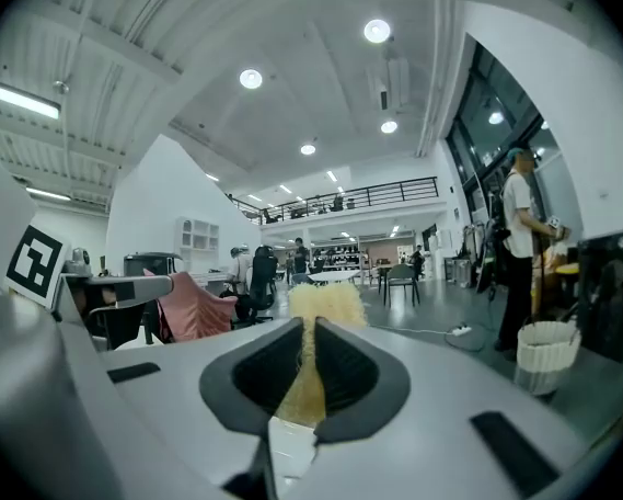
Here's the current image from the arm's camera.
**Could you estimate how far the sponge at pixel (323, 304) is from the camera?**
11.7 centimeters.

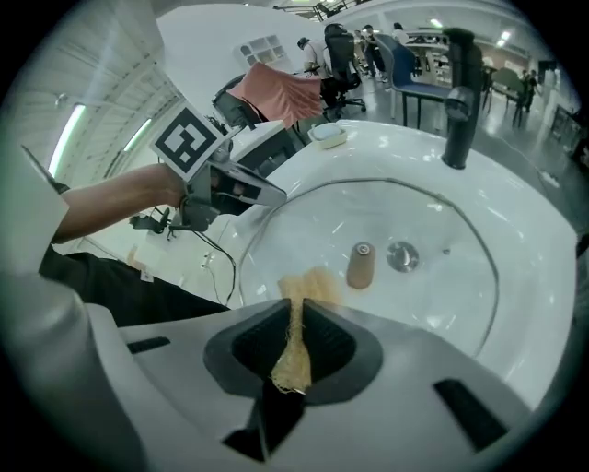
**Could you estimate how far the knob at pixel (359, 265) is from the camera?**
16.0 centimeters.

